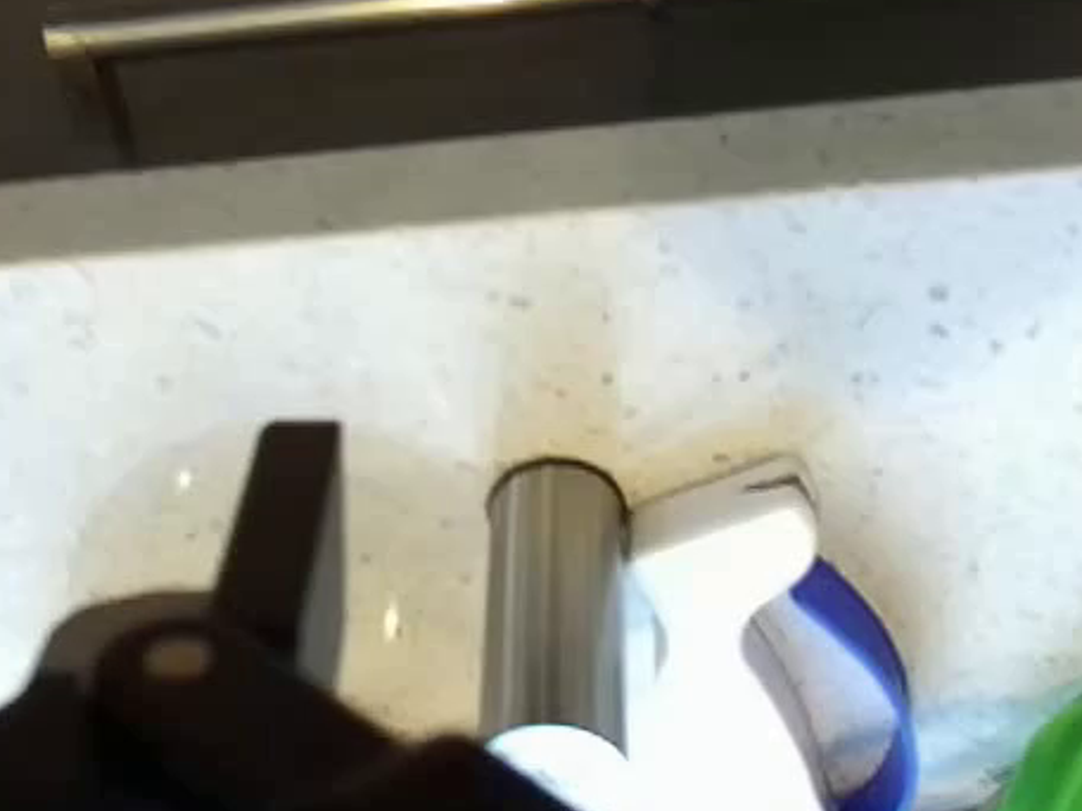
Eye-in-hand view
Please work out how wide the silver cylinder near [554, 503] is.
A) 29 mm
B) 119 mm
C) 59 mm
A
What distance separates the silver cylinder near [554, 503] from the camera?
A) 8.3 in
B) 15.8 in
B
